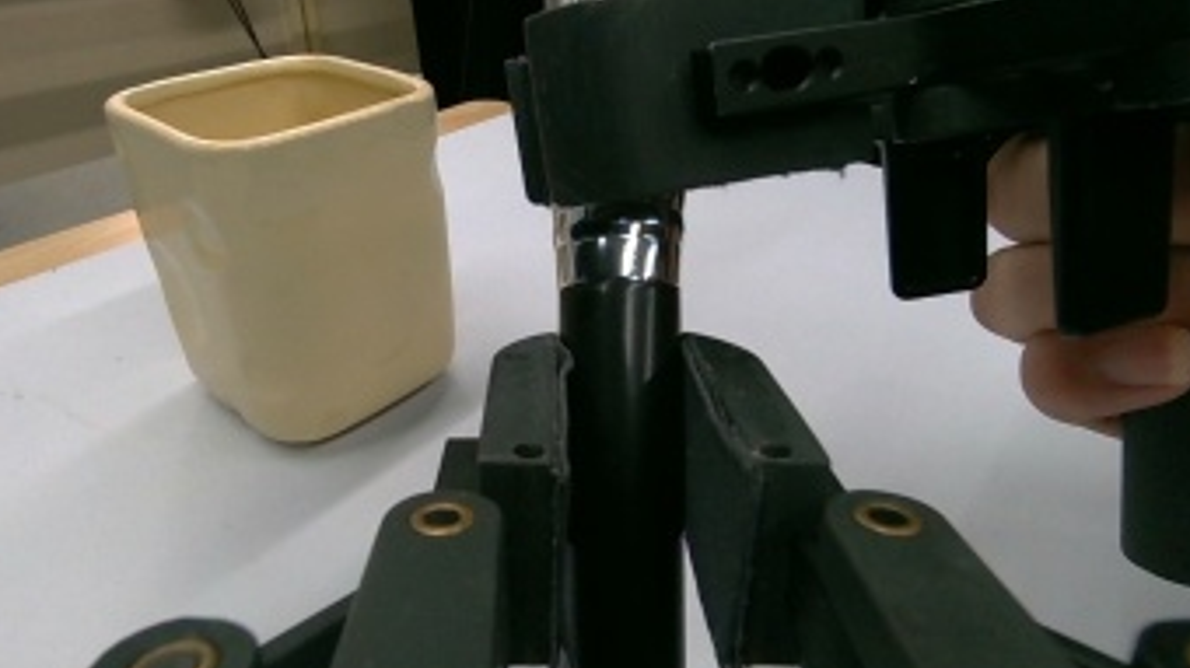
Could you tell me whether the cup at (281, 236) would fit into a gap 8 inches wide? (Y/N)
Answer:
Y
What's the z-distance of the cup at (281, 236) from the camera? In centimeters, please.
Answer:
about 21.3 centimeters
